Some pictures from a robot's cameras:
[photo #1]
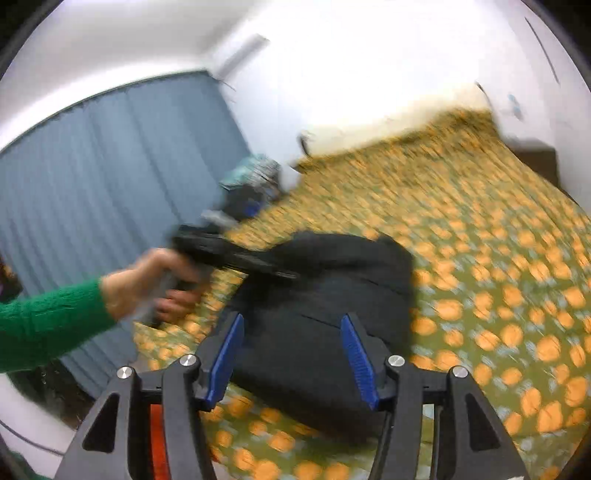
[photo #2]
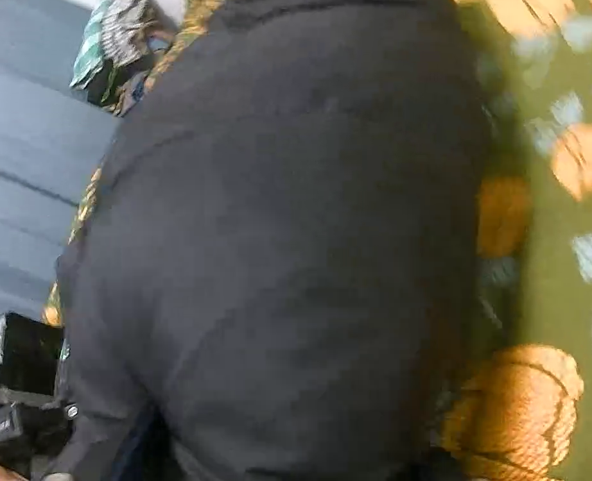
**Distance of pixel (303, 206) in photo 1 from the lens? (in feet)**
4.5

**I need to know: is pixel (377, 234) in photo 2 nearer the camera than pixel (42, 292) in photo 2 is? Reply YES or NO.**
YES

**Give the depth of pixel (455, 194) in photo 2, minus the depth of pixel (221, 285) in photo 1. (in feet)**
-2.3

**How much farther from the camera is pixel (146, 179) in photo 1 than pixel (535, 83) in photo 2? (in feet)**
4.8

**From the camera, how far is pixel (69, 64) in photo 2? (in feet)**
5.8

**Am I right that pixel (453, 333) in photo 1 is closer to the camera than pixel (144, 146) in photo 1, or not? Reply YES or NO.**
YES

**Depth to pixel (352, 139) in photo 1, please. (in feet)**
5.0

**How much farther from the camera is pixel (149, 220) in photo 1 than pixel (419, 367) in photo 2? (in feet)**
5.1

